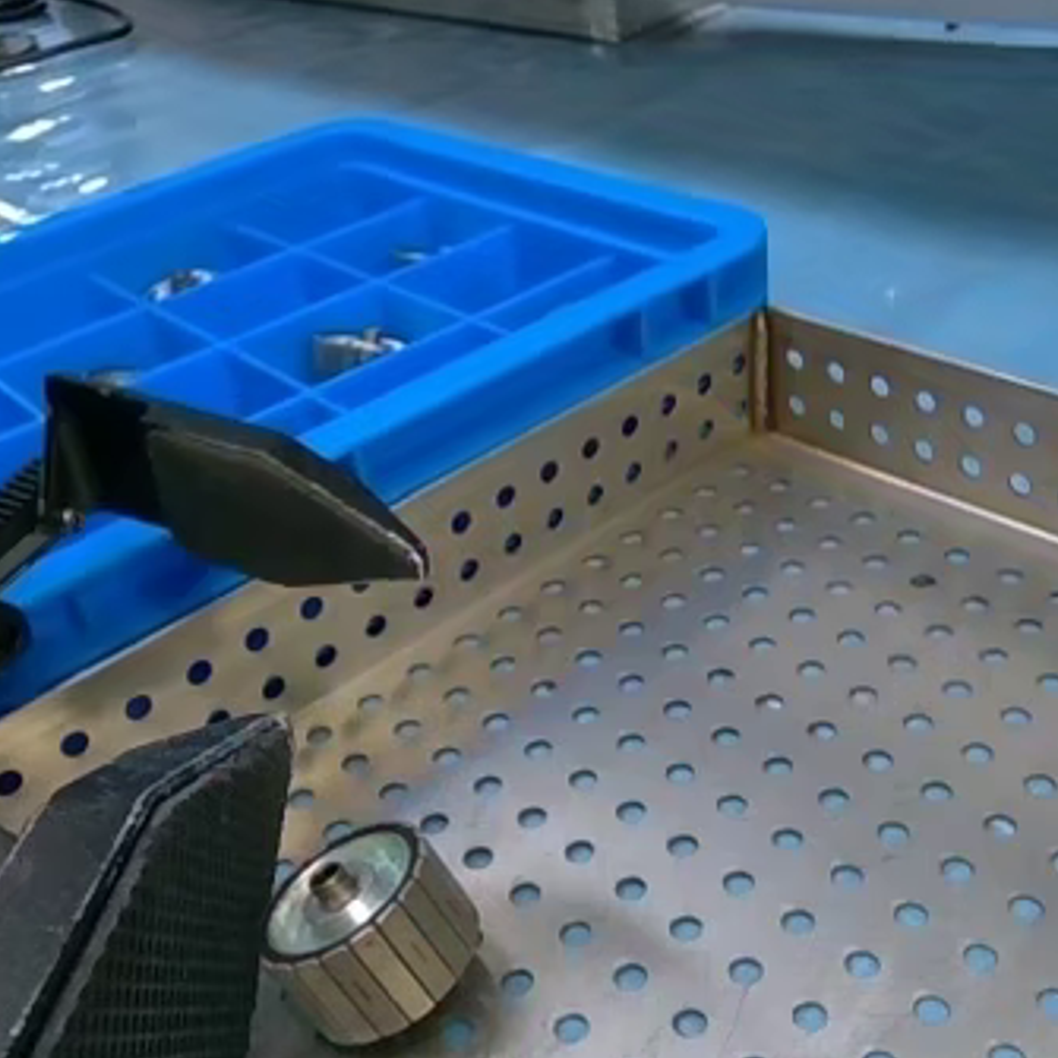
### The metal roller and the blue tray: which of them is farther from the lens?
the blue tray

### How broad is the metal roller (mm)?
33 mm

